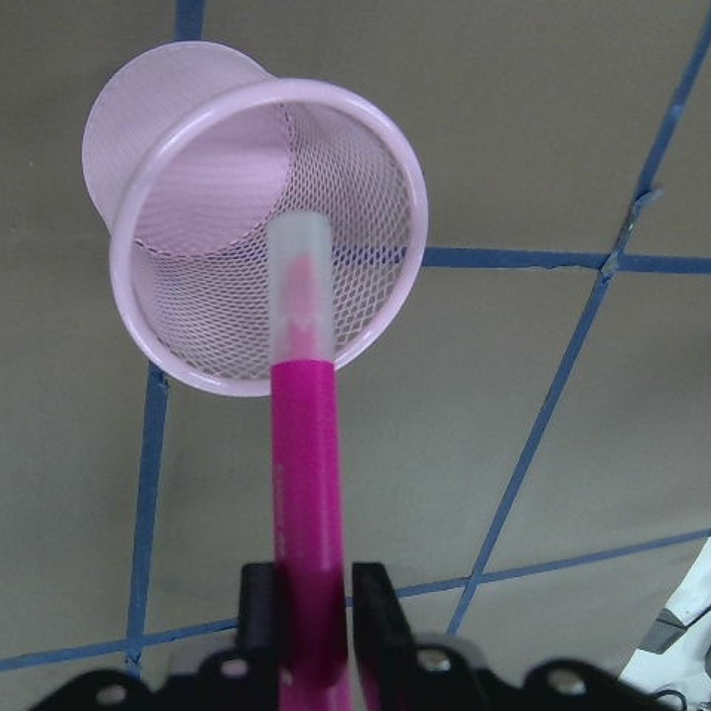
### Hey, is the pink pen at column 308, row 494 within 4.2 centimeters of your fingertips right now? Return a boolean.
true

